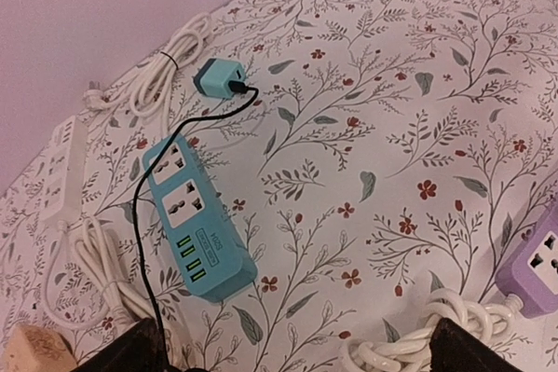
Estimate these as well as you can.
**Question:** Should the end effector go left or right so it's aligned with the small teal plug at column 218, row 79?
**Answer:** left

**Question:** Should the end effector go left or right so it's aligned with the light blue power strip at column 214, row 261?
**Answer:** left

**Question:** Should the end effector go left or right so it's aligned with the white power strip at column 67, row 149?
**Answer:** left

